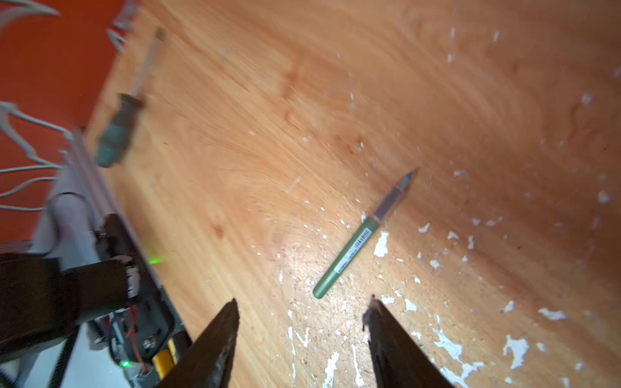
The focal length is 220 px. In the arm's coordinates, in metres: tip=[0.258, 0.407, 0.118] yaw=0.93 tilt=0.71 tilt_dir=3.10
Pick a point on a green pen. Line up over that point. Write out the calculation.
Green pen: pixel (356, 244)
Where the gripper would land: (356, 266)
Gap right in the image: about 0.003 m
Gap up in the image: about 0.018 m
Image right, in the arm's axes = (cos(yaw), sin(yaw)) = (cos(0.93), sin(0.93)) = (0.598, 0.802)
Image up, in the arm's axes = (-sin(yaw), cos(yaw)) = (-0.802, 0.598)
Move = gap right * image right + gap up * image up = 0.003 * (0.598, 0.802) + 0.018 * (-0.802, 0.598) = (-0.013, 0.013) m
Target = tip + move = (0.258, 0.407) + (-0.013, 0.013) = (0.245, 0.420) m
Length of the move = sqrt((-0.013)^2 + 0.013^2) = 0.018 m
Lined up already (within 0.02 m)? 0.018 < 0.02, so yes
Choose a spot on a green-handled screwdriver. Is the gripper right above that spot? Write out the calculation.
Green-handled screwdriver: pixel (117, 134)
Where the gripper would land: (356, 266)
Gap right in the image: about -0.339 m
Gap up in the image: about 0.147 m
Image right, in the arm's axes = (cos(yaw), sin(yaw)) = (cos(0.93), sin(0.93)) = (0.598, 0.802)
Image up, in the arm's axes = (-sin(yaw), cos(yaw)) = (-0.802, 0.598)
Move = gap right * image right + gap up * image up = -0.339 * (0.598, 0.802) + 0.147 * (-0.802, 0.598) = (-0.321, -0.184) m
Target = tip + move = (0.258, 0.407) + (-0.321, -0.184) = (-0.063, 0.223) m
Length of the move = sqrt((-0.321)^2 + (-0.184)^2) = 0.370 m
Lined up (within 0.02 m)? 0.370 >= 0.02, so no
